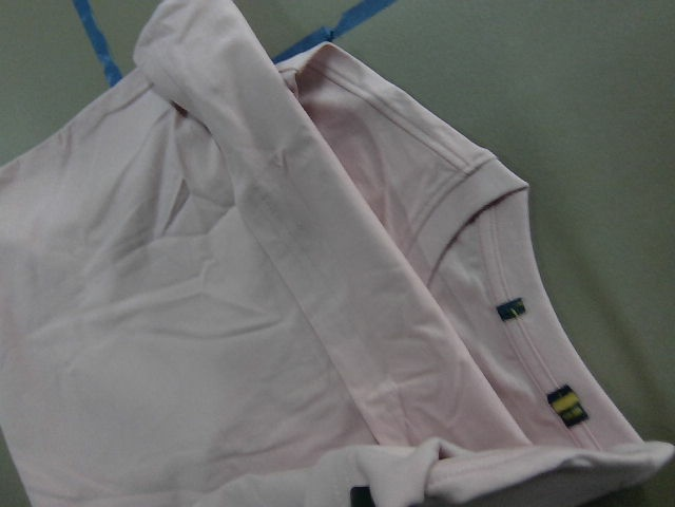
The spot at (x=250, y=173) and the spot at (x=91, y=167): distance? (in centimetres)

Roughly 11.1 centimetres

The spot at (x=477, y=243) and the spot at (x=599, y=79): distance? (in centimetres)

Roughly 9.4 centimetres

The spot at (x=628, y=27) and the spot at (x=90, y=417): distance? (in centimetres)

Roughly 35.9 centimetres

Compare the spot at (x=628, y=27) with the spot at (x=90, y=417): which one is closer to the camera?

The spot at (x=628, y=27)

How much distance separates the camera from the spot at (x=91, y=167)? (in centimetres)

Roughly 29.9 centimetres

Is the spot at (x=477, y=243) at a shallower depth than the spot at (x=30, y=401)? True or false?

True

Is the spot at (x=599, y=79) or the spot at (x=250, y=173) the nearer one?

The spot at (x=599, y=79)

